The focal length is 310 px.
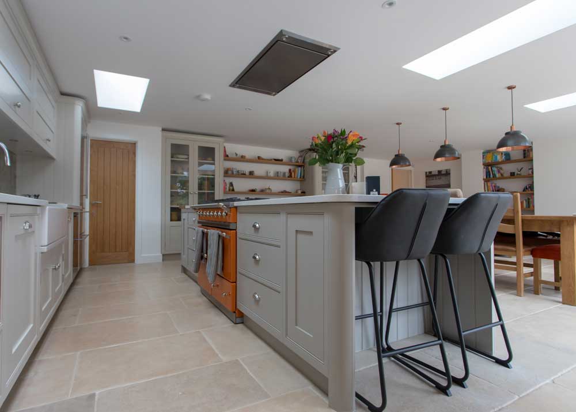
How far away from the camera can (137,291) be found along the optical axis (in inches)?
125

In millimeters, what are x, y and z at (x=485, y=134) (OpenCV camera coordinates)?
(3697, -1344, 5773)

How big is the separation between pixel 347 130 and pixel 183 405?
5.27 metres

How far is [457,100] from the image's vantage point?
13.3 feet

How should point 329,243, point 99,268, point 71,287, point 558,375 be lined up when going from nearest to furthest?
1. point 329,243
2. point 558,375
3. point 71,287
4. point 99,268

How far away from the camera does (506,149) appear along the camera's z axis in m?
3.81

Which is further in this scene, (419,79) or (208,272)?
(419,79)

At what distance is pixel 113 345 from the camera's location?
1859mm

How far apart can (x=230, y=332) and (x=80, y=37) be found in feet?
8.79

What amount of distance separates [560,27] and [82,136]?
17.7 ft

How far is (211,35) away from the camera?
2574mm

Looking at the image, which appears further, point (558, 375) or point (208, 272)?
point (208, 272)

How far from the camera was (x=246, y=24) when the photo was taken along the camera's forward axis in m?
2.42

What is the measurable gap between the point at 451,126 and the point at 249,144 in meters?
3.93

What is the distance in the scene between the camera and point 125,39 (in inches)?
103

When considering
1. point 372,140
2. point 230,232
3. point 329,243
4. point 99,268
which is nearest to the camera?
point 329,243

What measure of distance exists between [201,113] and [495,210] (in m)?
4.11

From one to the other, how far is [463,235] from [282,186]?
19.5 ft

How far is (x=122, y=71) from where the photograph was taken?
3.20 meters

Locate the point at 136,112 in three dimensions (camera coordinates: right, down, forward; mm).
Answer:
(-2236, -1370, 4539)

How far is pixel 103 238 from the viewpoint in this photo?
4.90m

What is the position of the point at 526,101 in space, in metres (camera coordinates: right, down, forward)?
(3.18, -1.39, 4.11)

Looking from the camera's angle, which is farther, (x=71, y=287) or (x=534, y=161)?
(x=534, y=161)
